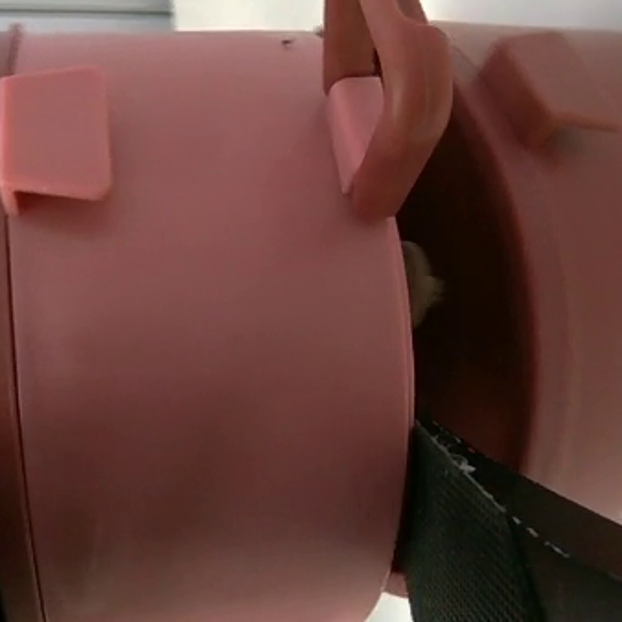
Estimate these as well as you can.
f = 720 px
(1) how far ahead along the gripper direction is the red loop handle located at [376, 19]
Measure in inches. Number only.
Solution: 0.3
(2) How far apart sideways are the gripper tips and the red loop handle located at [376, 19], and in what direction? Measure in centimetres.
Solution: 2.3 right
